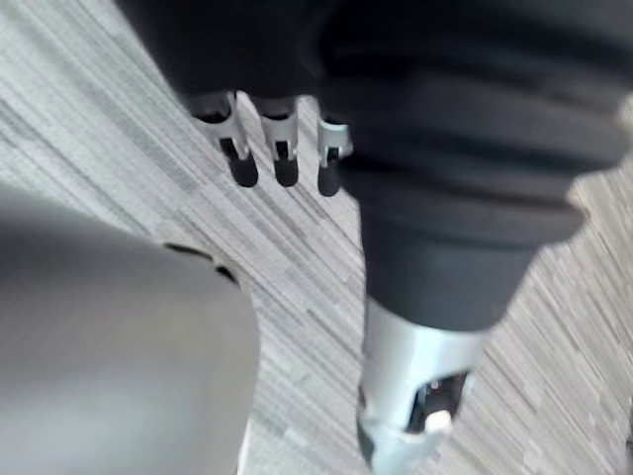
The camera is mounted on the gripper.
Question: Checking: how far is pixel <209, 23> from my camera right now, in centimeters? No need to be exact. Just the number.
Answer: 6

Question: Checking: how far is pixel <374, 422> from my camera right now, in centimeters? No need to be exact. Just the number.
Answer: 11

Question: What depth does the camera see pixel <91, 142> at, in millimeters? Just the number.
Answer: 514

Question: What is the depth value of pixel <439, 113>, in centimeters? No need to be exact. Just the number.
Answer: 5

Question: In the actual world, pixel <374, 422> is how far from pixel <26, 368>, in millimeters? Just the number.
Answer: 103

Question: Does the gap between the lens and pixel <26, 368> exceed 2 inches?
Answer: Yep

